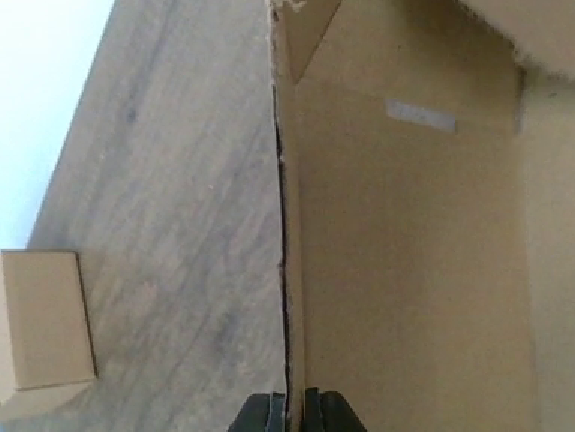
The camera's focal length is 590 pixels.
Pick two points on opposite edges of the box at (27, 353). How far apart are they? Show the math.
True size ≈ 13.4 cm
Edges: (13, 251), (36, 412)
Size in pixels = sqrt((36 - 13)^2 + (412 - 251)^2) = 163 px
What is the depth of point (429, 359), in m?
0.152
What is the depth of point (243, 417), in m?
0.080
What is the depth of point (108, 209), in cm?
46.3
